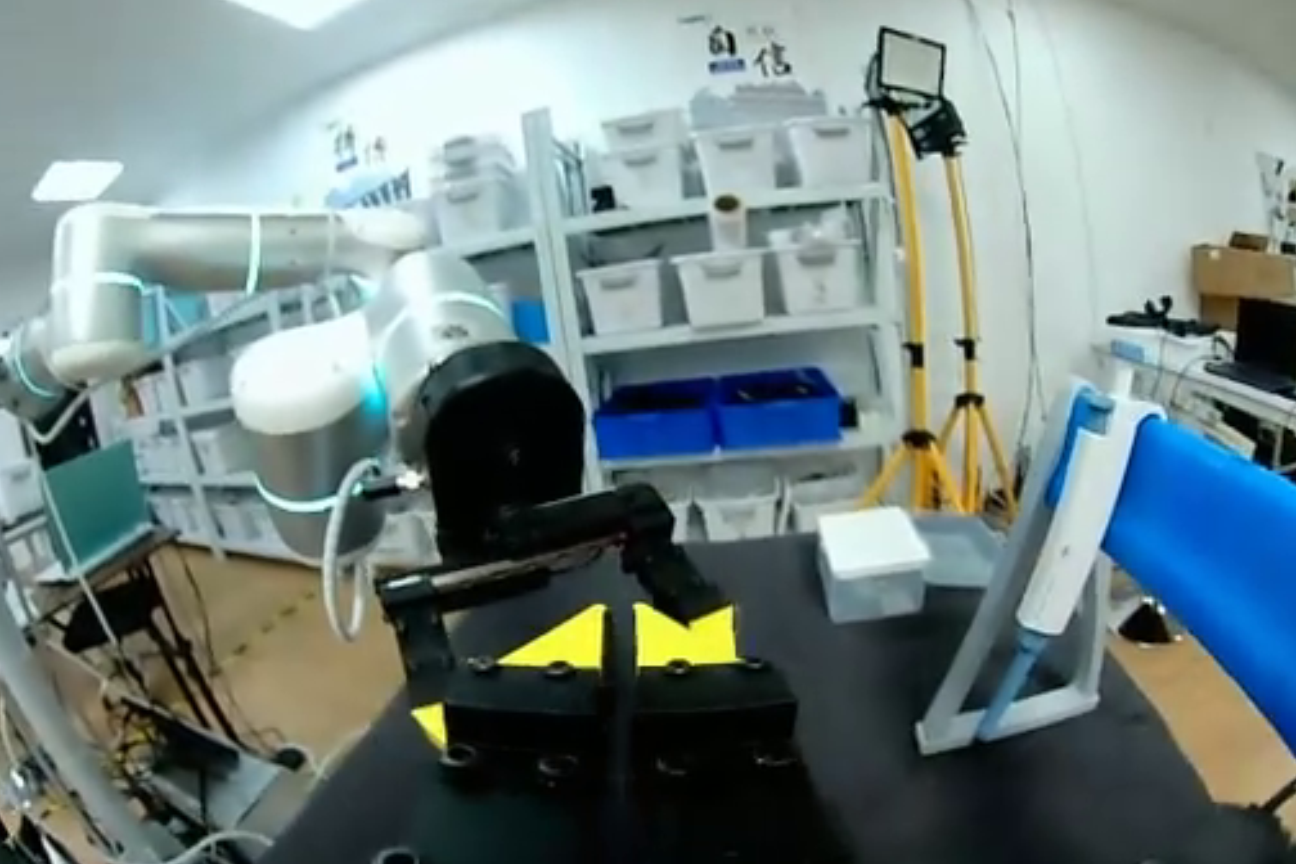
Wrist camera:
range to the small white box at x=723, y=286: 1.7 meters
